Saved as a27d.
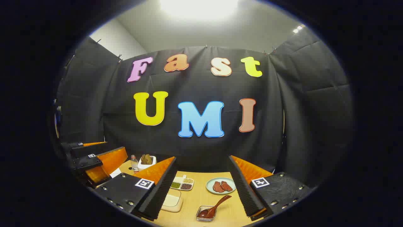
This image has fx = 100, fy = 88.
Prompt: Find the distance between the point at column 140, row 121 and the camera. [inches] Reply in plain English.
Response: Roughly 29.2 inches.

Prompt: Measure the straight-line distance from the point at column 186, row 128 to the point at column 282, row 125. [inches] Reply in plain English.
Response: Best guess: 33.5 inches.

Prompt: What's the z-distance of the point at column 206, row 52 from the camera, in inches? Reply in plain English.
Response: About 33.5 inches from the camera.

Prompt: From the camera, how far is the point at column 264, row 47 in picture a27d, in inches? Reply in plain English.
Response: The point at column 264, row 47 in picture a27d sits about 45.2 inches away.

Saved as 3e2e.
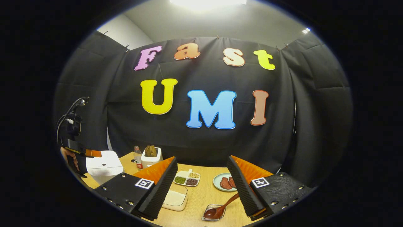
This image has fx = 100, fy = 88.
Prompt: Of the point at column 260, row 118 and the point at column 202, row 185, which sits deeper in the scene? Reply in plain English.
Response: the point at column 260, row 118

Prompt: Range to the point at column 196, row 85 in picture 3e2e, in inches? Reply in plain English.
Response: Approximately 28.6 inches.

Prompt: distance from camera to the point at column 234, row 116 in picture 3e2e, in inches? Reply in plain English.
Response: Depth: 28.1 inches.

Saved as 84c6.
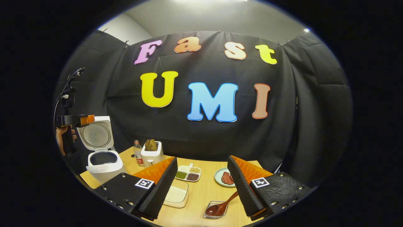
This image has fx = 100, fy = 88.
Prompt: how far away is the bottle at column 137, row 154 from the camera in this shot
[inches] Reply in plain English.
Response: Roughly 19.1 inches.

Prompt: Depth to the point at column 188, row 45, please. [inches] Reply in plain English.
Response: Approximately 26.7 inches.

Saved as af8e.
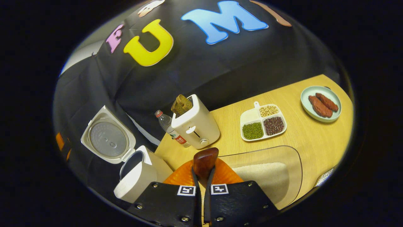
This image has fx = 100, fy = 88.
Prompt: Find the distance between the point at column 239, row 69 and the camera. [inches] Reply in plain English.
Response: 15.8 inches, roughly.

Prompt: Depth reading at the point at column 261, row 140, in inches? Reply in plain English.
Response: Maybe 10.4 inches.

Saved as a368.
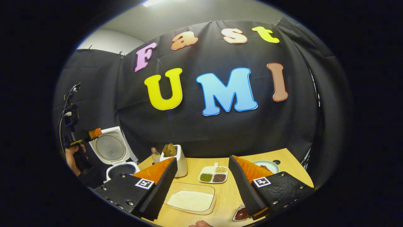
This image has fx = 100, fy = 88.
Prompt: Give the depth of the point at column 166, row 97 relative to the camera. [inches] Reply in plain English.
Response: I'd estimate 27.4 inches.

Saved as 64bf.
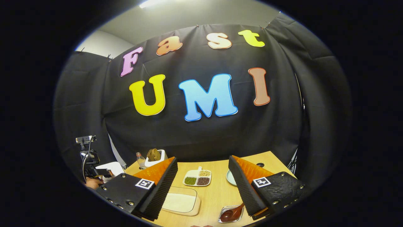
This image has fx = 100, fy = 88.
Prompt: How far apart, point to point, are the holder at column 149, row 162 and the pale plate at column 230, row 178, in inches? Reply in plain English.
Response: It comes to 17.5 inches.

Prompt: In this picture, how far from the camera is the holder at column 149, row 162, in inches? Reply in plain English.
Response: It's 17.5 inches away.

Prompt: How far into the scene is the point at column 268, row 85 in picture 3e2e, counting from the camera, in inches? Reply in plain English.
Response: Maybe 27.6 inches.

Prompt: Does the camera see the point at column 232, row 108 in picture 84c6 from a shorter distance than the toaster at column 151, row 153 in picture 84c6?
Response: nope

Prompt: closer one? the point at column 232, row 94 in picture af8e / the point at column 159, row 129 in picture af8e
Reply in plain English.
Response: The point at column 232, row 94 in picture af8e sits closer.

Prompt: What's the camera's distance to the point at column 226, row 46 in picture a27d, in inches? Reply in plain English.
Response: The point at column 226, row 46 in picture a27d sits about 34.5 inches away.

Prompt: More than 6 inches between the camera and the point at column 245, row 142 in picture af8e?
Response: yep

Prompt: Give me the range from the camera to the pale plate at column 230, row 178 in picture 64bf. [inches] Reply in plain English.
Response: The pale plate at column 230, row 178 in picture 64bf sits about 16.5 inches away.

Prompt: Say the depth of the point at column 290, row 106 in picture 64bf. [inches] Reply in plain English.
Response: About 22.4 inches from the camera.

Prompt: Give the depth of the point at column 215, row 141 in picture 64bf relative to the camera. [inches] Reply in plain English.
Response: Roughly 26.2 inches from the viewpoint.

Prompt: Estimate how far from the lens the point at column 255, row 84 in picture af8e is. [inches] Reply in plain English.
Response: The camera is 16.8 inches from the point at column 255, row 84 in picture af8e.

